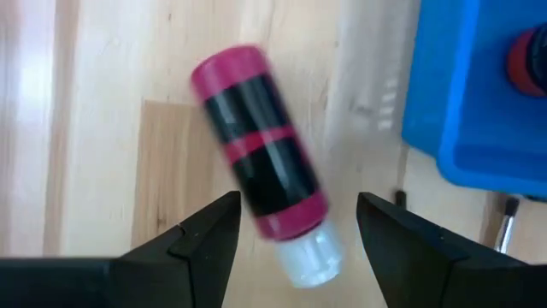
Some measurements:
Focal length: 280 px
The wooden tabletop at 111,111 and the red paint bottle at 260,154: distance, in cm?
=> Around 8.3 centimetres, point to point.
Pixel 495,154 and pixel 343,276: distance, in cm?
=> Around 9.7 centimetres, point to point.
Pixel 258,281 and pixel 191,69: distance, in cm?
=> Around 11.1 centimetres, point to point.
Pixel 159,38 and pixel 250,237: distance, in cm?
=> Around 10.7 centimetres, point to point.
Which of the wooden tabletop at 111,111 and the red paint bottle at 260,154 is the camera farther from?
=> I think the wooden tabletop.
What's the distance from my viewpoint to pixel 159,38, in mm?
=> 132 millimetres, roughly.
